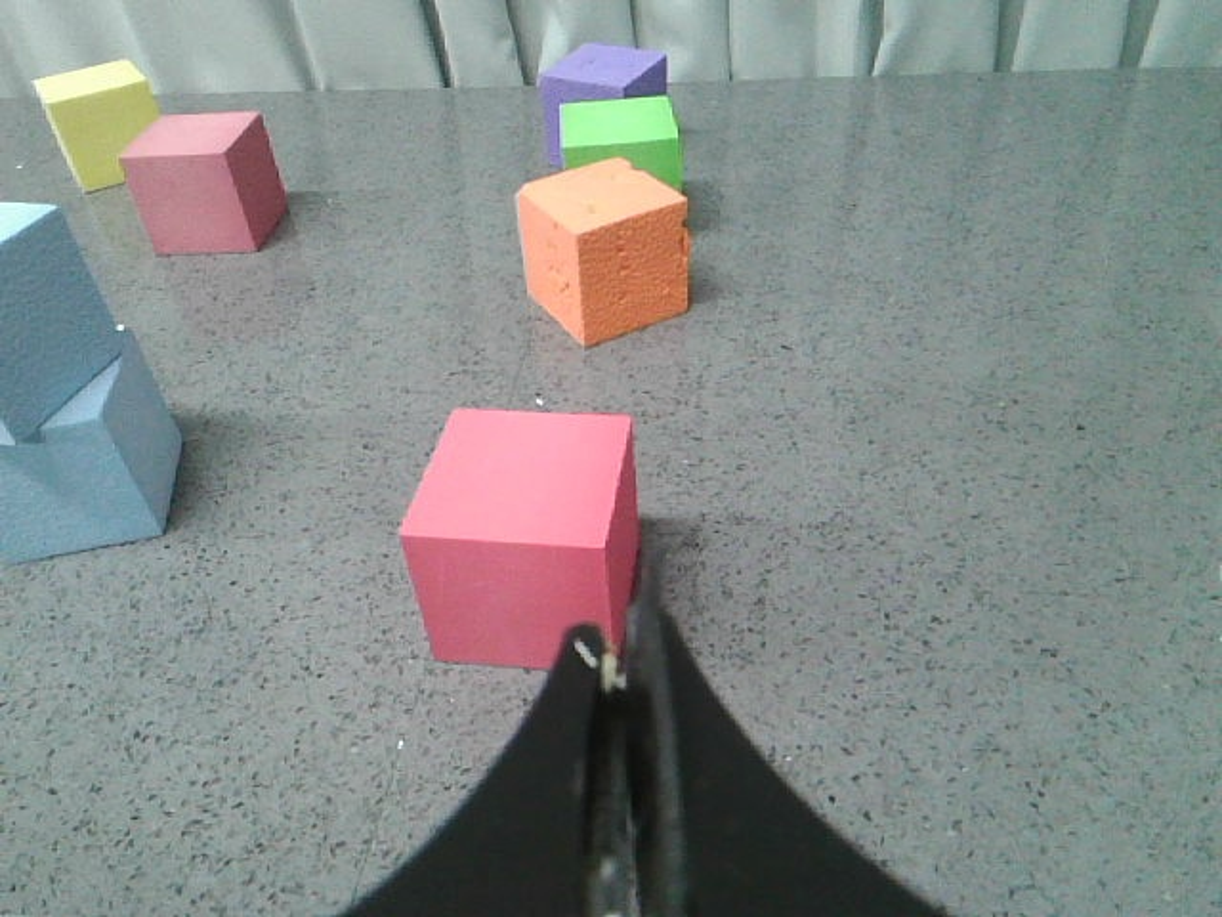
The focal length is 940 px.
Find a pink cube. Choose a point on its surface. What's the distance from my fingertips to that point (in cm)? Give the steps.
Where the fingertips would meet: pixel (628, 694), depth ~ 11.7 cm
Pink cube: pixel (520, 533), depth ~ 27.2 cm
Forward = object depth - fingertip depth = 27.2 - 11.7 = 15.5 cm
Right of the fingertips ~ -2.7 cm
Down from the fingertips ~ -0.4 cm
Straight-line distance = sqrt(forward**2 + right**2 + down**2) = sqrt(15.5**2 + (-2.7)**2 + (-0.4)**2) = 15.7 cm
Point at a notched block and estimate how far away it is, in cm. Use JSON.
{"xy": [600, 228], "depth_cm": 41.6}
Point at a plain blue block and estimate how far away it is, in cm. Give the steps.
Pixel: (58, 325)
Edges: (61, 211), (61, 407)
Span in pixels = 407 - 211 = 196 px
True span ~ 6.8 cm
Depth = focal length * true span / span in pixels = 940 * 6.8 / 196 = 32.6 cm
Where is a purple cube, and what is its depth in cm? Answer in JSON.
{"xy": [600, 71], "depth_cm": 57.4}
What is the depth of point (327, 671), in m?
0.312
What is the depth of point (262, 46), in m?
0.745
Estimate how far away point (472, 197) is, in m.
0.587
